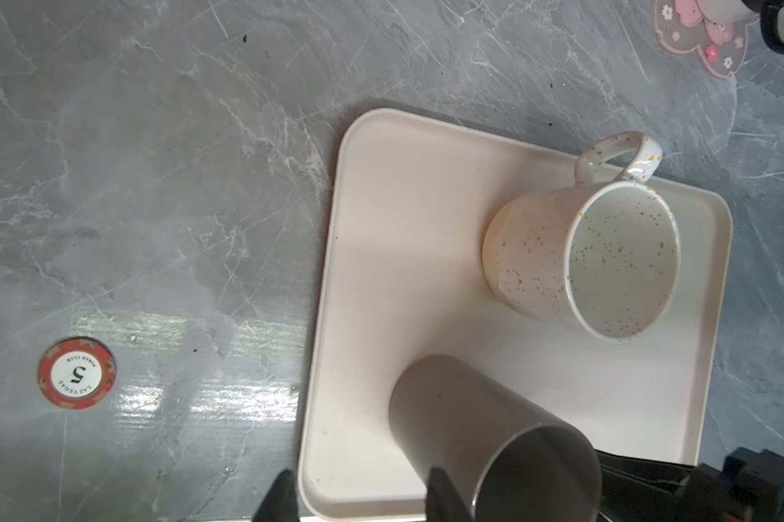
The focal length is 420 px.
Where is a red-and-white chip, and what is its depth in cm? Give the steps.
Pixel: (78, 370)
Endpoints: (76, 337), (76, 409)
Apparent span = 409 - 337 = 72 px
True span: about 4.0 cm
Distance = focal length * true span / apparent span = 420 * 4.0 / 72 = 23.3 cm
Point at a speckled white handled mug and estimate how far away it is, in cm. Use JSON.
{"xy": [606, 249], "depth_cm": 29.1}
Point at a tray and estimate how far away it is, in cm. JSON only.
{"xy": [428, 177], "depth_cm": 30.5}
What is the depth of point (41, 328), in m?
0.243
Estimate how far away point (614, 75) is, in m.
0.353
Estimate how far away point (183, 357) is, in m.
0.266
